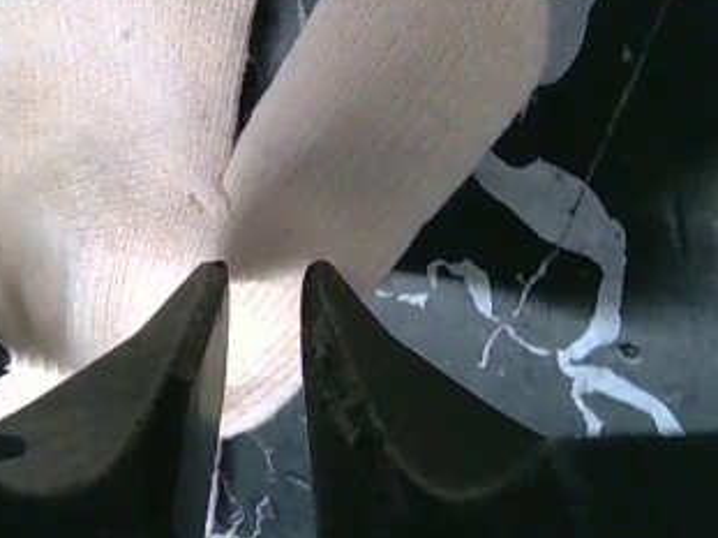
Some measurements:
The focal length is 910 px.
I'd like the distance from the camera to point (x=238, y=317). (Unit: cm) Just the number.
16.5
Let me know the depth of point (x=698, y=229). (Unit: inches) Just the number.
5.2
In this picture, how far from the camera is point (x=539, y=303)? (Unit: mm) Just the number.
148
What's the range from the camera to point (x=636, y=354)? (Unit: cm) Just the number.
14.8
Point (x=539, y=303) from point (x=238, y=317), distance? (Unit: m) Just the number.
0.053
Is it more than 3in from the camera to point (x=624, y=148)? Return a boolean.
True
